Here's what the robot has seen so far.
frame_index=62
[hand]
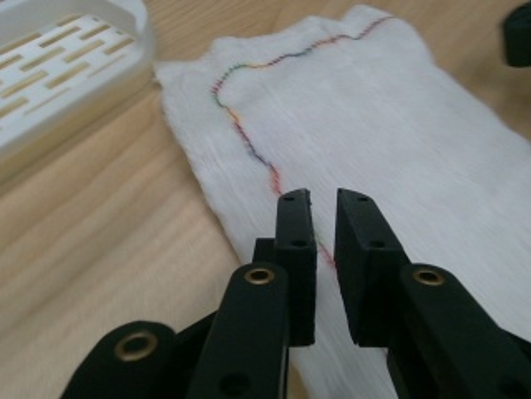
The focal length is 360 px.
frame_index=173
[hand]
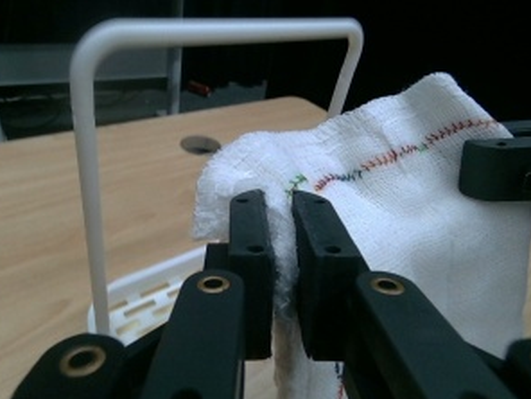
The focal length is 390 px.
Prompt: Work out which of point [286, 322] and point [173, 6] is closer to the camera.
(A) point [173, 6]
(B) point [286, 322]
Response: B

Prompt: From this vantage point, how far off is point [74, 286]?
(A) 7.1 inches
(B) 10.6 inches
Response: B

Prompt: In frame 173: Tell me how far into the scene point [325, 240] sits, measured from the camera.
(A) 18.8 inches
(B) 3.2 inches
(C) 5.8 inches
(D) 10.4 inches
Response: B

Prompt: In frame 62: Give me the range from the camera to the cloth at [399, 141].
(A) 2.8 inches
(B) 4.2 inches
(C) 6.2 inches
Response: C

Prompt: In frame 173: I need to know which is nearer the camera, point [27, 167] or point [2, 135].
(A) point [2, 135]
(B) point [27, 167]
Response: B

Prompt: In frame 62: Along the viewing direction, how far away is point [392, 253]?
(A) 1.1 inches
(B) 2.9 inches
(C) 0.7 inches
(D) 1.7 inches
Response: B

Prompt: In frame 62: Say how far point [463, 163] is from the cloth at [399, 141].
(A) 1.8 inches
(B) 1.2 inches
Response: B

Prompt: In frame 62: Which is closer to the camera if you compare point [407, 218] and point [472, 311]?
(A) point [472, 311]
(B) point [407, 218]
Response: A

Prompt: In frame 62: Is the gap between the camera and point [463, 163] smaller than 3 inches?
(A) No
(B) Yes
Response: A

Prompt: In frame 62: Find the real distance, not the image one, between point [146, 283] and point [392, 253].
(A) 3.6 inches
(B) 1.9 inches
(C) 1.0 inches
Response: A

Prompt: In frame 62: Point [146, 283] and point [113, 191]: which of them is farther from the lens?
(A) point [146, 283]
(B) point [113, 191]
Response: B

